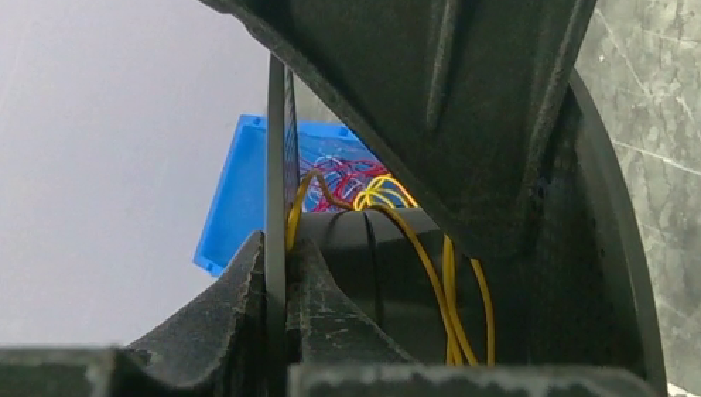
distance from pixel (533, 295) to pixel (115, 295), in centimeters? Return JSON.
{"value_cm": 63}
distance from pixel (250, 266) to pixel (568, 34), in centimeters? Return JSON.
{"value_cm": 7}
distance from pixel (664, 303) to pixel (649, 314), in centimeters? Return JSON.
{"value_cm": 29}
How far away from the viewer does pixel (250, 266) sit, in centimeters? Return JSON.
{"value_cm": 12}
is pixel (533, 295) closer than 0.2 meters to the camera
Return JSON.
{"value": true}
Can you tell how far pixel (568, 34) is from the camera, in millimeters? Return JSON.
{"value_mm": 112}
